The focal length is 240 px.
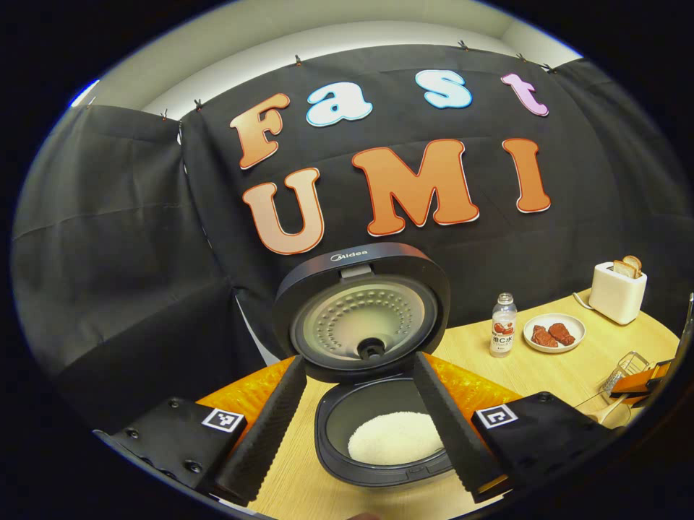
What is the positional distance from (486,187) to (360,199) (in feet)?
1.315

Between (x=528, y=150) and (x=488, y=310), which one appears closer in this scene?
(x=528, y=150)

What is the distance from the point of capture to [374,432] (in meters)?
0.312

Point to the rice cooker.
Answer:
(382,440)

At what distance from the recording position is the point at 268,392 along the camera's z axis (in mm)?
94

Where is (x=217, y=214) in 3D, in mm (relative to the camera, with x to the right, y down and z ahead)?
(-544, -218, 840)

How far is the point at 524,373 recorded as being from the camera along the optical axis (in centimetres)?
35.8

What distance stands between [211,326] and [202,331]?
0.055 metres

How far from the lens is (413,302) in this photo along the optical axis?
289 mm

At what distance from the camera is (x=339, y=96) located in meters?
0.634

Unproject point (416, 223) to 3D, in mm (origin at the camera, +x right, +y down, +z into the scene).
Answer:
(210, -126, 667)

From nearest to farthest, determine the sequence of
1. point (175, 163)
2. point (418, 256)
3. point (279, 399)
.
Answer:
point (279, 399) → point (418, 256) → point (175, 163)

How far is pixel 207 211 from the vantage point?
834 mm

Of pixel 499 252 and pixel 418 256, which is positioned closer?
pixel 418 256

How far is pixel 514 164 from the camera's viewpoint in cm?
52.7

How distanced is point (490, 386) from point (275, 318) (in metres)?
0.235

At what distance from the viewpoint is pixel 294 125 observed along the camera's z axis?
0.694m

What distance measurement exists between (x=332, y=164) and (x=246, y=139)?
408mm
